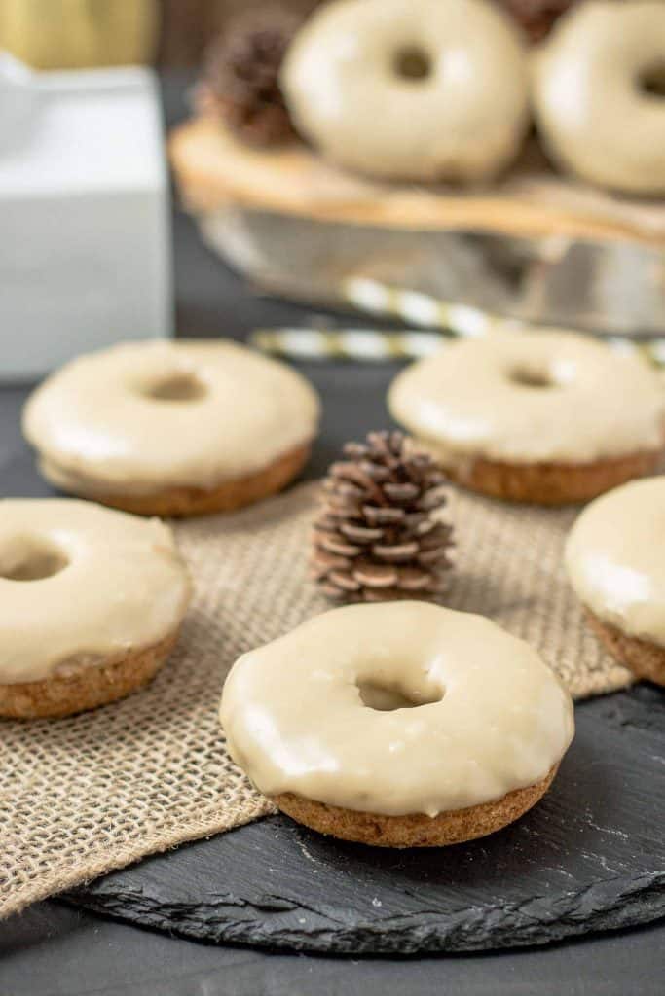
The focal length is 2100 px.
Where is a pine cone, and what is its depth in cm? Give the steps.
Pixel: (381, 524)
Edge pixels: (375, 599), (388, 432)
Size in the image = √((388 - 375)² + (599 - 432)²) = 168 px
Physical size ≈ 4.4 cm
Distance from the camera = focal length × physical size / size in the image = 2100 × 4.4 / 168 = 55.0 cm
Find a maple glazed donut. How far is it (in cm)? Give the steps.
Pixel: (397, 724)
Edge pixels: (220, 712), (571, 733)
Size in the image = √((571 - 220)² + (733 - 712)²) = 352 px
Physical size ≈ 8.0 cm
Distance from the camera = focal length × physical size / size in the image = 2100 × 8.0 / 352 = 47.7 cm
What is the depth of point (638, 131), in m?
0.708
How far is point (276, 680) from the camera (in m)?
0.486
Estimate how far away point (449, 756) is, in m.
0.465
